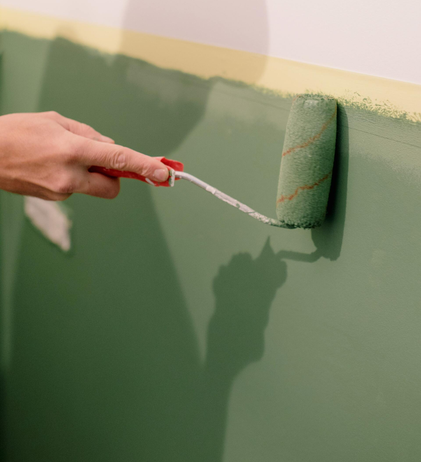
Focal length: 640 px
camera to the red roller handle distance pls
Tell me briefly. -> Close to 52.6 cm.
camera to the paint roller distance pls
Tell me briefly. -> Close to 47.7 cm.
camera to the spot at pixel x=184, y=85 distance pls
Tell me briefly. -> Close to 58.7 cm.
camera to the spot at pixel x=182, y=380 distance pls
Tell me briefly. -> Close to 63.6 cm.
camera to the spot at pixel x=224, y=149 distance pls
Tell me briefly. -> Close to 56.4 cm.
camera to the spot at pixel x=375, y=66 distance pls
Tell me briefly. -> Close to 45.4 cm.
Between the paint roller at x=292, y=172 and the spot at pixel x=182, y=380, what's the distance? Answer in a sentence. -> It's about 26.6 cm.
